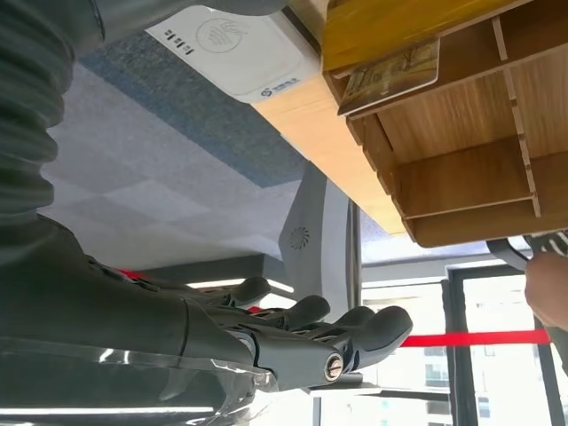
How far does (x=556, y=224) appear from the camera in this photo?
272mm

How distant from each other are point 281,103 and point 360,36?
153 millimetres

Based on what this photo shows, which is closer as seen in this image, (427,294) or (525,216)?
(525,216)

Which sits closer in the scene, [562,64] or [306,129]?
[562,64]

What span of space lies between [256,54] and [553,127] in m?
0.23

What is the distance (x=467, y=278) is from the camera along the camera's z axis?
140.36 inches

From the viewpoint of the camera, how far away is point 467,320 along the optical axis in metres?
3.45

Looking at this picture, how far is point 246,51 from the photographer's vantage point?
0.947ft

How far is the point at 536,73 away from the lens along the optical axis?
252 mm

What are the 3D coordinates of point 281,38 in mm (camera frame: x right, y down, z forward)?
(-1, -125, 275)

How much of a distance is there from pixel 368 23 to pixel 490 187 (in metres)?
0.15

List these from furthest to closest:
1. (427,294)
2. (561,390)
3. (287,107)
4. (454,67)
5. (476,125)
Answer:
(427,294), (561,390), (287,107), (476,125), (454,67)

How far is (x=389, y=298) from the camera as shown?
13.329ft

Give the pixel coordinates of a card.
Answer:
(390, 74)

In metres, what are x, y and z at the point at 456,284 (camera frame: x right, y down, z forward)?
(1.668, 0.689, 3.561)

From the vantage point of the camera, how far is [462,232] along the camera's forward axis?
0.31 meters

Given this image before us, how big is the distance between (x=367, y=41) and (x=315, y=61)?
0.07m

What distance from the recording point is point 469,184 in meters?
0.30
